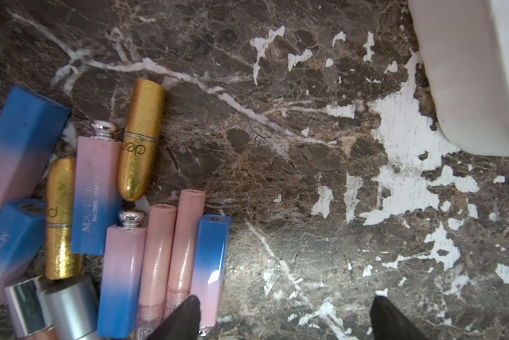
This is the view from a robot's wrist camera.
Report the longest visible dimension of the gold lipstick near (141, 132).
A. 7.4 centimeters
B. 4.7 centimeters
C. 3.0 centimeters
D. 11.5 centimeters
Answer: A.
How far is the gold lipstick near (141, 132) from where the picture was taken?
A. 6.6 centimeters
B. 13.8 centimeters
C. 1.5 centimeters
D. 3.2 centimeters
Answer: B.
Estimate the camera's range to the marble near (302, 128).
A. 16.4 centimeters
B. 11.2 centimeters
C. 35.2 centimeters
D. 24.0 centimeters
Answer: A.
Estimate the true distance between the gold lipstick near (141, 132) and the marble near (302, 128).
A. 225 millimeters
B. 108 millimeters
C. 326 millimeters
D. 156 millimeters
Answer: B.
